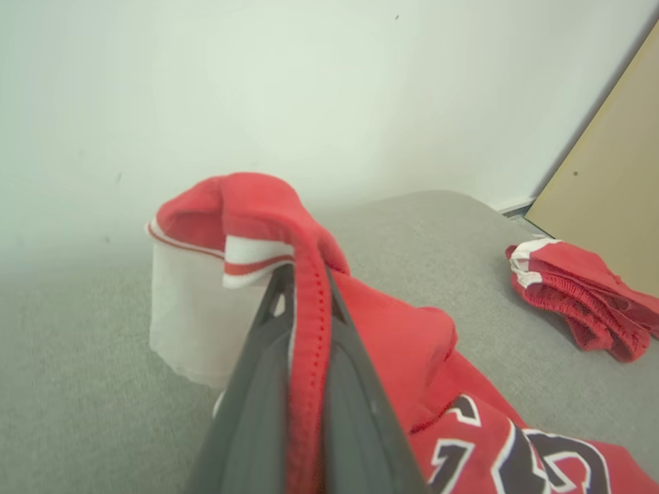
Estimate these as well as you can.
Q1. what depth is the spot at (83, 217) at
Report lengths in cm.
A1. approx. 40.0 centimeters

Q2. Distance of the spot at (480, 305) from the lens? Report lengths in cm.
A2. approx. 38.1 centimeters

Q3. The spot at (92, 376) closer than 16 centimeters to the lens?
A3. no

